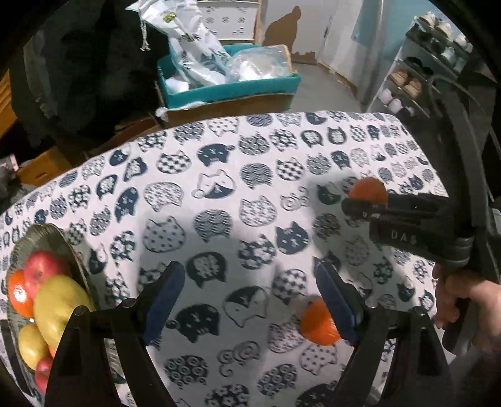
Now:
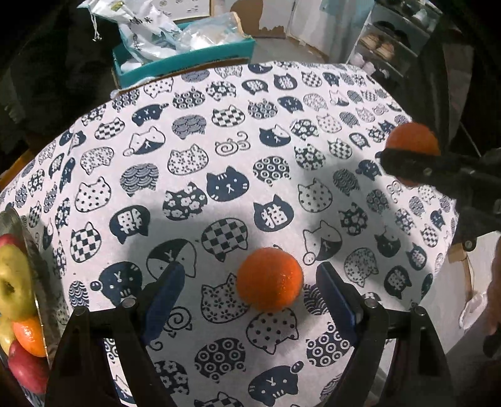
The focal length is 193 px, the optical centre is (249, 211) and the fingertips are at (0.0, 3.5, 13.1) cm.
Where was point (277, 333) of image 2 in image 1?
[321, 359]
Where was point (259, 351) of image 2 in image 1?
[307, 373]
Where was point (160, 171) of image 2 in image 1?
[233, 219]
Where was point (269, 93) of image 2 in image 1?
[324, 147]
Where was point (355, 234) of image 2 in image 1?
[382, 282]
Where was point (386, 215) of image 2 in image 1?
[407, 266]
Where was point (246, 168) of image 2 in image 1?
[307, 224]
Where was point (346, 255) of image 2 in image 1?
[374, 299]
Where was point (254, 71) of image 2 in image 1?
[311, 121]
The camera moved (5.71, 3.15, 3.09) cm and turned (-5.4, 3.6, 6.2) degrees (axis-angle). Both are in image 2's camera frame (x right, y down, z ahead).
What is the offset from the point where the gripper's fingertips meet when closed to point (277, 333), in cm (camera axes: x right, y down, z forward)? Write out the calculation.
Same point in image 1: (321, 359)
Lens distortion: too large to triangulate
Depth by eye ~ 12.9 cm
Right of the camera ~ 2.3 cm
Down from the camera ~ 9.7 cm
From the fingertips = (right, down, depth) - fingertips = (2.3, 9.7, 12.9) - (0.0, 3.5, 13.1) = (2.3, 6.2, -0.2) cm
Between the fingers? no
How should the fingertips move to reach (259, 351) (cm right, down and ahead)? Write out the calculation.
Same point in image 1: (307, 373)
Lens distortion: too large to triangulate
Depth by eye ~ 12.1 cm
Right of the camera ~ 0.8 cm
Down from the camera ~ 10.9 cm
From the fingertips = (right, down, depth) - fingertips = (0.8, 10.9, 12.1) - (0.0, 3.5, 13.1) = (0.8, 7.4, -1.0) cm
Between the fingers? no
